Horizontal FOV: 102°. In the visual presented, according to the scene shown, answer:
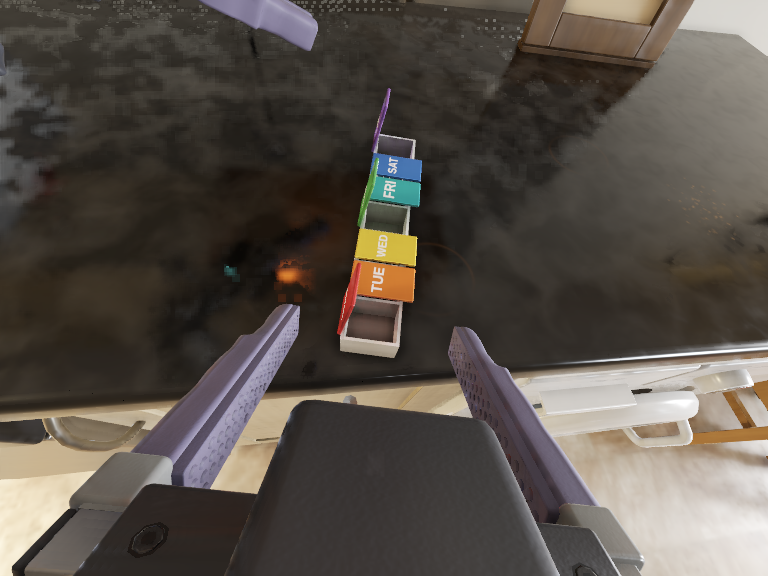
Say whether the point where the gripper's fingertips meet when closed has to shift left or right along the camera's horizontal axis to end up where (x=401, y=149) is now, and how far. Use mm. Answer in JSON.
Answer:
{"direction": "right", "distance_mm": 22}

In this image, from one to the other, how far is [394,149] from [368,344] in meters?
0.210

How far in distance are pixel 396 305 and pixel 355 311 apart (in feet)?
0.110

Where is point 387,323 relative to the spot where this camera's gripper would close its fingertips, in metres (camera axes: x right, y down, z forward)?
(0.007, 0.004, 0.065)

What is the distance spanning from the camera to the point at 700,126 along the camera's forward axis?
1.405ft

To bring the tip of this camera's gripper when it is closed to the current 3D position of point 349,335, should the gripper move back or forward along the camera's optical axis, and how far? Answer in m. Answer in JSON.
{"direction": "forward", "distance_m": 0.057}

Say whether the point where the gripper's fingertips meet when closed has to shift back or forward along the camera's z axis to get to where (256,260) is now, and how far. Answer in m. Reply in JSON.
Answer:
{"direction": "forward", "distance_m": 0.081}

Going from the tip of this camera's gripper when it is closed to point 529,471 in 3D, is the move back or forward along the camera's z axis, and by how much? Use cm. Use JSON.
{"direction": "back", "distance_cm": 8.6}

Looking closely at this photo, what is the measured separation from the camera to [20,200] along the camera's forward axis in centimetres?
25.1

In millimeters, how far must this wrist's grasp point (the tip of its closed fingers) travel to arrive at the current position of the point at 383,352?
51

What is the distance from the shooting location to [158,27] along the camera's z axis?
1.313 ft

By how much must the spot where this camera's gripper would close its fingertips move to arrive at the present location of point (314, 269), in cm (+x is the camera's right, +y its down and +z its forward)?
(-5.1, -3.7, 8.3)

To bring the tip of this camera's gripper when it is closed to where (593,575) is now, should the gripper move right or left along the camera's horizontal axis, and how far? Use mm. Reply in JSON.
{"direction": "right", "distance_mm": 38}

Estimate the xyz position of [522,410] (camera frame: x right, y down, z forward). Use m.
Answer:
(0.046, 0.041, 0.104)

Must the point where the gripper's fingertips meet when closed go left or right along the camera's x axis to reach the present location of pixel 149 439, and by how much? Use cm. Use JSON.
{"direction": "left", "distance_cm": 5.1}

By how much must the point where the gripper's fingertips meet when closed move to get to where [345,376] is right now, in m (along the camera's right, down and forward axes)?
(-0.022, 0.037, 0.045)

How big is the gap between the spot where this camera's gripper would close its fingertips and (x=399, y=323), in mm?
44

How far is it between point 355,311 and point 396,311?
31 mm

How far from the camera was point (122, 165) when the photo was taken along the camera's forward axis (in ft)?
0.922

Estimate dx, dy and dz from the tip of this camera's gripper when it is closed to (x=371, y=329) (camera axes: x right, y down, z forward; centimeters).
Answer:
(-0.5, 0.8, 6.1)
